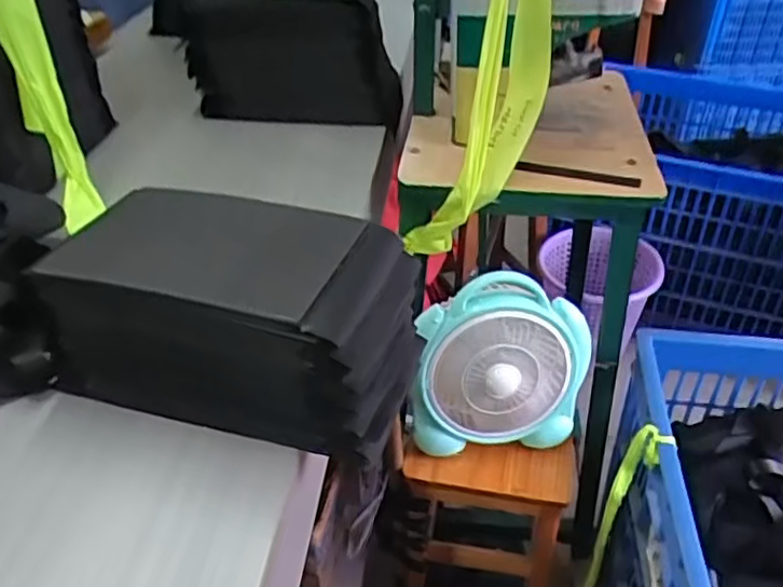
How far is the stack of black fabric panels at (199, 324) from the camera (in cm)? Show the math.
Endpoints: (37, 262), (418, 355)
Actual size ≈ 33.4 cm
Size in the image = √((418 - 37)² + (355 - 262)²) = 392 px
Focal length ≈ 710 px
Depth = focal length · actual size / size in the image = 710 · 33.4 / 392 = 60.5 cm
